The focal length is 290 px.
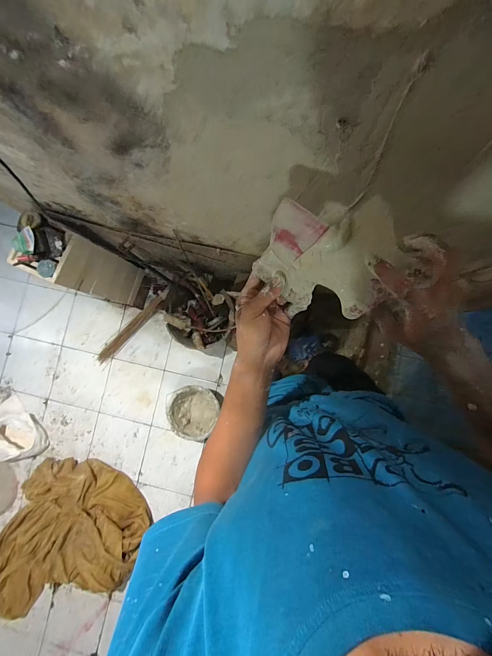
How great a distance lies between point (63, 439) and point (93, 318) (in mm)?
670

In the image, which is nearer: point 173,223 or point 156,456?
point 173,223

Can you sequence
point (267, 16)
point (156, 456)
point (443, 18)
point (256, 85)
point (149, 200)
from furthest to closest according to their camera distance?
1. point (156, 456)
2. point (149, 200)
3. point (256, 85)
4. point (267, 16)
5. point (443, 18)

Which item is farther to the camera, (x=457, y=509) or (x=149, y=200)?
(x=149, y=200)

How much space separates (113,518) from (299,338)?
4.299ft

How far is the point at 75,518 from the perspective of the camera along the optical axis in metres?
1.463

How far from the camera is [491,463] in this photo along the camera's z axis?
383 millimetres

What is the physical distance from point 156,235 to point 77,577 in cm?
174.2

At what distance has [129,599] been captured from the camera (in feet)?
0.951

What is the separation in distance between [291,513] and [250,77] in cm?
48.6

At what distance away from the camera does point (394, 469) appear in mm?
278

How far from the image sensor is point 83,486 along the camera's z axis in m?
1.474

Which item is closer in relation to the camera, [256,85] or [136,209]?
[256,85]

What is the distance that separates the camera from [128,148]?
54.7cm

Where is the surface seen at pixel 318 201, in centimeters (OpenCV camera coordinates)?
(15.5, -27.1, 61.3)

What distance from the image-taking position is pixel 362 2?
0.255m

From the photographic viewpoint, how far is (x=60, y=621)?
154.2 centimetres

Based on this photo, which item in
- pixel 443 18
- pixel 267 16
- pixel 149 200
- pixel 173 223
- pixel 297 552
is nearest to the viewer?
pixel 297 552

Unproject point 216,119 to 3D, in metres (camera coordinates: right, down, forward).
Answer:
(-0.044, -0.313, 0.431)

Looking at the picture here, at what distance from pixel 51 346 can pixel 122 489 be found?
0.865 m

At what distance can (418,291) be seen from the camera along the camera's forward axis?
32.3 cm

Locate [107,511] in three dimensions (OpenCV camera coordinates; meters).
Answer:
(-0.713, 0.939, 1.469)

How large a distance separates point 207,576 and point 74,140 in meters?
0.715
